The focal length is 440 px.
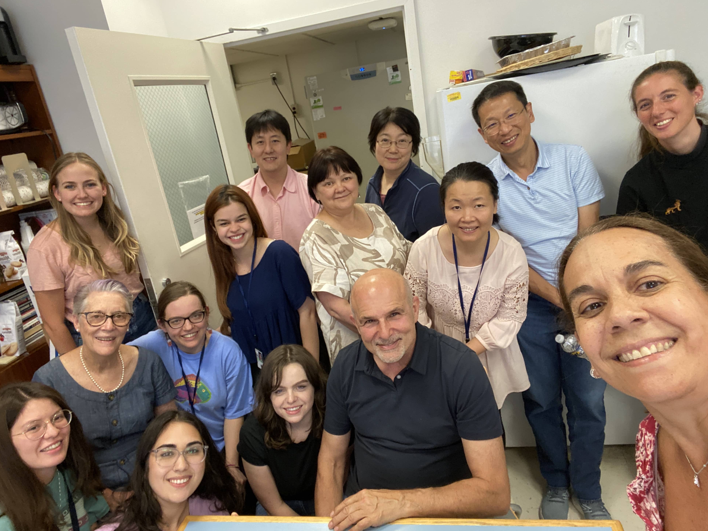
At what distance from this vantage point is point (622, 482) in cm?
201

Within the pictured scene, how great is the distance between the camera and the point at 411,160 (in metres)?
2.18

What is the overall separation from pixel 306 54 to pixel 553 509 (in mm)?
5005

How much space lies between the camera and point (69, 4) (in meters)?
2.44

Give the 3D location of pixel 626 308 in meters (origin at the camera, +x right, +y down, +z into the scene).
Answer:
(0.47, 0.07, 0.75)

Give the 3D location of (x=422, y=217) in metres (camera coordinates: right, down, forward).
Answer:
(0.32, -0.22, 2.01)

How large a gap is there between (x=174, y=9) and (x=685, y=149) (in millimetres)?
2990

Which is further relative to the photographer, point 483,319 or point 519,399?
point 519,399

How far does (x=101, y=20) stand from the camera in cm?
242

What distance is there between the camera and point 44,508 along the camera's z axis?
4.07ft

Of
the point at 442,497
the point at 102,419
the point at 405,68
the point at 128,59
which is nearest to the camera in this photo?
the point at 442,497

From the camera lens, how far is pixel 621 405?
2.07m

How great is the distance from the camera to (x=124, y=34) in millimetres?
2008

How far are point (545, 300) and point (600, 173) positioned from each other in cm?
66

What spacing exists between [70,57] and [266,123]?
1.34 metres

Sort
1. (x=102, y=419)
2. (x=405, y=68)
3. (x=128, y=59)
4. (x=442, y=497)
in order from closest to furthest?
1. (x=442, y=497)
2. (x=102, y=419)
3. (x=128, y=59)
4. (x=405, y=68)

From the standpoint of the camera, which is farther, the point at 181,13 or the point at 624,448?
the point at 181,13

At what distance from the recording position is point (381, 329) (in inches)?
50.9

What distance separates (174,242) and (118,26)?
1353mm

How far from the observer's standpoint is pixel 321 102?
499 cm

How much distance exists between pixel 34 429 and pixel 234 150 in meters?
2.12

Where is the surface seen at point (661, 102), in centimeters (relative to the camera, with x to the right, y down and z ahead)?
(105, -56, 150)

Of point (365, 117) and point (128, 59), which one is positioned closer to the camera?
point (128, 59)
